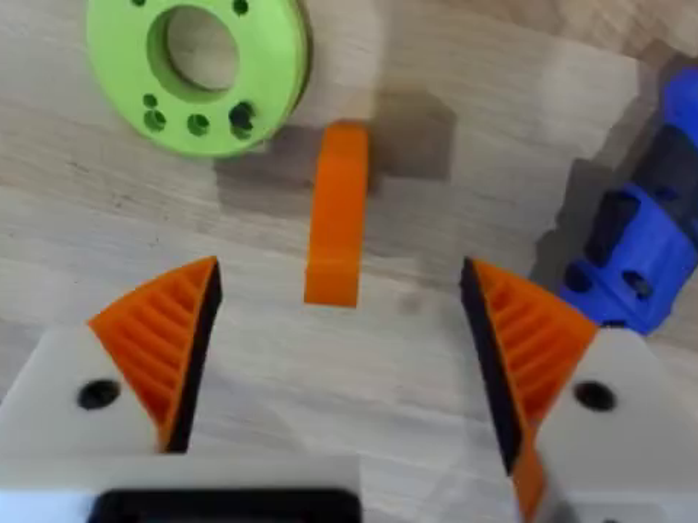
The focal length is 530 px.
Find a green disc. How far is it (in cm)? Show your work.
Location: (205, 122)
Edges: (99, 78), (304, 78)
Span in the image = 304 - 99 = 205 px
True span ~ 8.6 cm
Distance from the camera = focal length * true span / span in the image = 530 * 8.6 / 205 = 22.2 cm
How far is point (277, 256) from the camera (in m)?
0.286
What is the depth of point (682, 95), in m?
0.207
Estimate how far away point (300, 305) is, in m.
0.304
